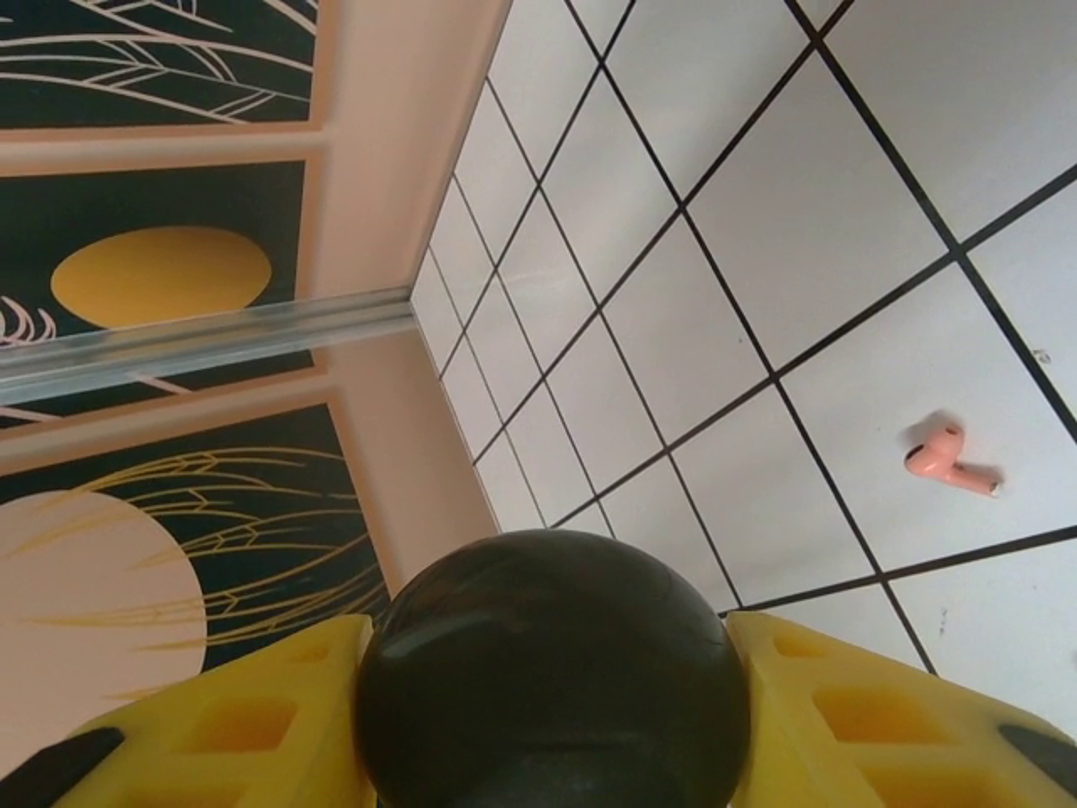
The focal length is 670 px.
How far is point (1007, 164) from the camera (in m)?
0.211
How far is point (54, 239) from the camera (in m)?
0.513
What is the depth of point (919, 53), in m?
0.226
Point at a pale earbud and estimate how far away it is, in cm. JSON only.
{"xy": [933, 462], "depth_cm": 24.5}
